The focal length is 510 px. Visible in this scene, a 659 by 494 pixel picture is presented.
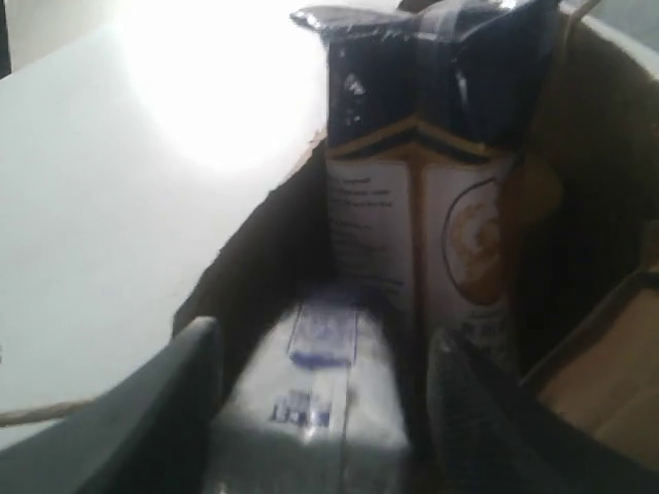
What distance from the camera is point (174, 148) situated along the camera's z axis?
2.051 feet

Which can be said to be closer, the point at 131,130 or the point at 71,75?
the point at 131,130

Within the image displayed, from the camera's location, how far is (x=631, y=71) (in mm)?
165

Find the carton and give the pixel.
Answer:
[320,402]

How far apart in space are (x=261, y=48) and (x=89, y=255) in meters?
0.36

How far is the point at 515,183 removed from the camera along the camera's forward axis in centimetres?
16.5

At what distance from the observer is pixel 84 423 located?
73 mm

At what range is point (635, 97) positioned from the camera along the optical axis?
0.17 m

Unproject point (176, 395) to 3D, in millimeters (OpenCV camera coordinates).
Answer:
(-26, 29, 86)

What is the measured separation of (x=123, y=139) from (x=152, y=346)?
12.64 inches

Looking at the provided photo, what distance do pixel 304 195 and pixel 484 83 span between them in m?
0.07

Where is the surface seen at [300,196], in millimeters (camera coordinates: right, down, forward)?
(-10, -11, 187)

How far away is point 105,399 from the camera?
0.263 ft

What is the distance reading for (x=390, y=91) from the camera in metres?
0.16

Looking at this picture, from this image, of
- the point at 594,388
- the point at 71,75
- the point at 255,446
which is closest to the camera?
the point at 255,446

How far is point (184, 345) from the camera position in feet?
0.33

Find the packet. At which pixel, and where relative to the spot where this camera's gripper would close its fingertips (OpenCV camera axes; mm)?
(422, 154), offset (31, -55, 43)

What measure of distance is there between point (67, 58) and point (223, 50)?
30.9 cm

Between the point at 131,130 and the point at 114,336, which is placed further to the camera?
the point at 131,130
